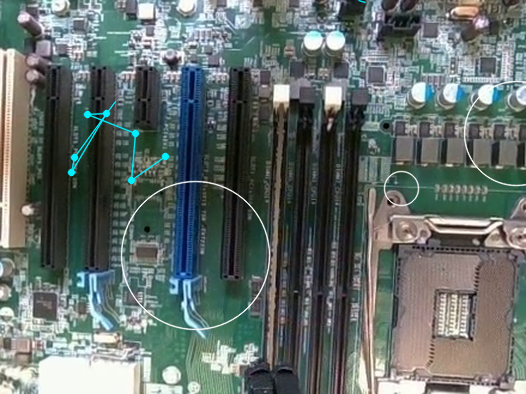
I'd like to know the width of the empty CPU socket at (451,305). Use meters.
approx. 0.048m

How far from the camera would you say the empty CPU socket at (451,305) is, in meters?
approx. 0.200m

